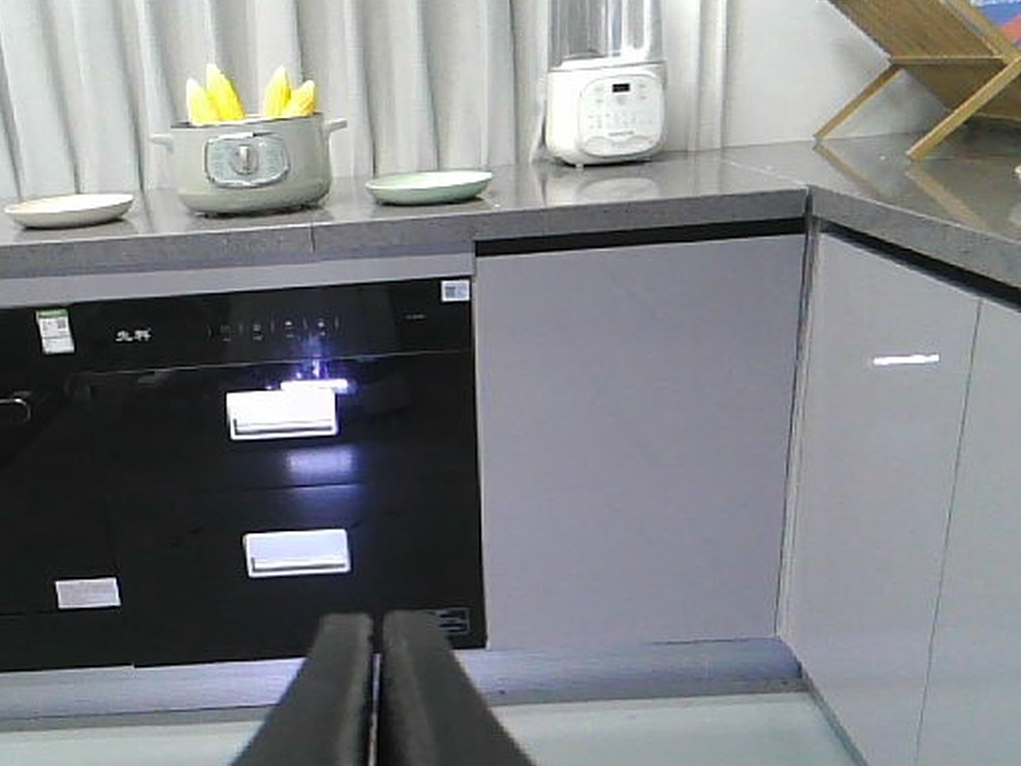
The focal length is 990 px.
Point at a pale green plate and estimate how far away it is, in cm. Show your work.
Position in the image: (430, 185)
Endpoints: (368, 188), (484, 188)
Size in the image = 484 − 368 = 116 px
True size ≈ 17.3 cm
Distance from the camera = focal length × true size / size in the image = 990 × 17.3 / 116 = 147.6 cm
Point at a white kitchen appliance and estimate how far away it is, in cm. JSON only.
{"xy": [604, 89], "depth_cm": 171.0}
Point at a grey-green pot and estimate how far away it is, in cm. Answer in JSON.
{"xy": [249, 171], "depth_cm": 155.8}
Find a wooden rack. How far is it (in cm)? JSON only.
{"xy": [923, 67], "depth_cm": 173.7}
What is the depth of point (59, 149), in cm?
198.8
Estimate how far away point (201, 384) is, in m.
1.50
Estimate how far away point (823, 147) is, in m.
1.79
